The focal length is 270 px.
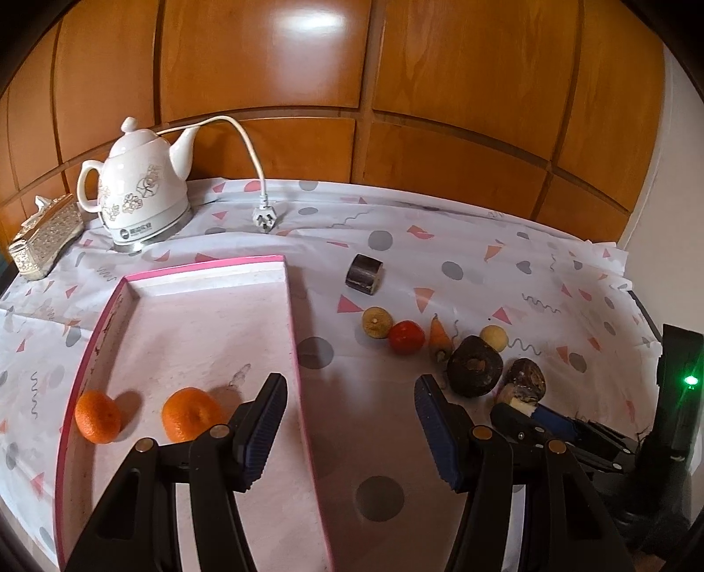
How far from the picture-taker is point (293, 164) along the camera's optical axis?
0.409 metres

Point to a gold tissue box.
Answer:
(44, 238)

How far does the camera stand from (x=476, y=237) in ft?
1.258

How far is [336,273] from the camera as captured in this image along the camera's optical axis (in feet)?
0.933

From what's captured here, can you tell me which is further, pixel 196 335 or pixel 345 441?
pixel 196 335

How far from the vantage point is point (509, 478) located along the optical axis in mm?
52

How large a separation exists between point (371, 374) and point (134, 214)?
1.190 feet

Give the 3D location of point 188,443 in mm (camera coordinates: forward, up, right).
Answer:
(70, -45, -53)

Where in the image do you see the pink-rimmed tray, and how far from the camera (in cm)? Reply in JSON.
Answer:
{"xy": [211, 317], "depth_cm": 22.2}

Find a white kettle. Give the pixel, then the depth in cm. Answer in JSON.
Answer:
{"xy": [141, 198], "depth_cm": 26.0}

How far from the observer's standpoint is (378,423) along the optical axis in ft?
0.572

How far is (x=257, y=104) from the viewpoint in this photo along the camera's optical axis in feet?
1.073

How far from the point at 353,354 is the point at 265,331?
7.5 centimetres

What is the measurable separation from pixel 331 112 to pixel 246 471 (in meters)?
0.459

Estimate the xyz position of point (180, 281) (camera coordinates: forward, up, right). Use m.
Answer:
(0.235, 0.026, -0.171)

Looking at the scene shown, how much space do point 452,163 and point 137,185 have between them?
49.4 centimetres

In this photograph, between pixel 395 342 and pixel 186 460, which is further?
pixel 395 342

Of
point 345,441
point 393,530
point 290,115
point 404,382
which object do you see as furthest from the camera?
point 290,115

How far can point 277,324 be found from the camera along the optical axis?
0.733 feet

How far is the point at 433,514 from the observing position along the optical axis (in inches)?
5.02
